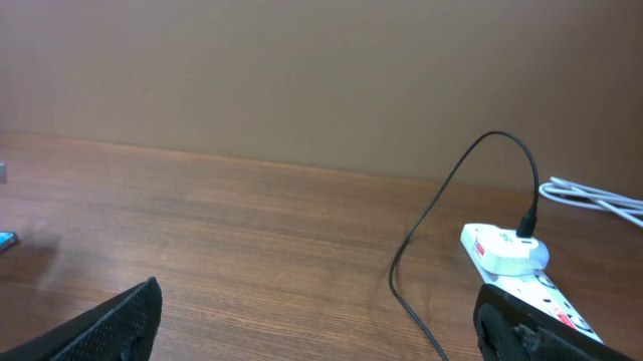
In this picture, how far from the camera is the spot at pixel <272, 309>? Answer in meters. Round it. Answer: 0.32 meters
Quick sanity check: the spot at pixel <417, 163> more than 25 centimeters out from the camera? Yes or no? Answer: yes
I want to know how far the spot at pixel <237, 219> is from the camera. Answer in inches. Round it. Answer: 18 inches
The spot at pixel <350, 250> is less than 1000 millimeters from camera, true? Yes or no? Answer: yes
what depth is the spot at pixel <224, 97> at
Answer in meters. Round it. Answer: 0.61 meters
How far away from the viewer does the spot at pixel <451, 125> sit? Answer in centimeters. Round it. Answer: 57 centimeters
